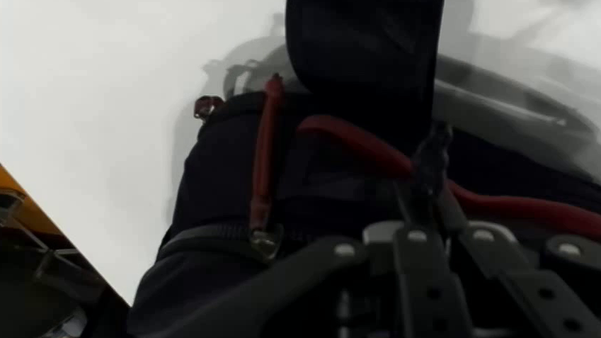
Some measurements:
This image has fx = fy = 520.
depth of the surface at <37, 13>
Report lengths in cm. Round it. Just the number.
33
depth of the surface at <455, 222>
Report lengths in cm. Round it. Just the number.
14
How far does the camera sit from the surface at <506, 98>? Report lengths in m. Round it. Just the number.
0.28
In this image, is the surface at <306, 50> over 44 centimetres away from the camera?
no
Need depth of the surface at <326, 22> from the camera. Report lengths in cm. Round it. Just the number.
23
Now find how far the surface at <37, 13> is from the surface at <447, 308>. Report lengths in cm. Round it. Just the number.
33
